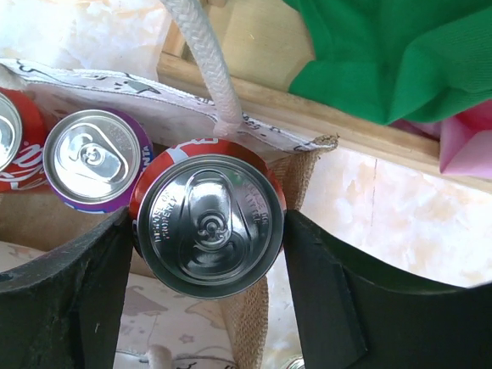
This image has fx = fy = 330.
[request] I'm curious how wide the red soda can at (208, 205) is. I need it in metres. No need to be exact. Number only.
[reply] 0.06
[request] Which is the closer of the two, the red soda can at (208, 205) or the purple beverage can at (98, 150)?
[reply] red soda can
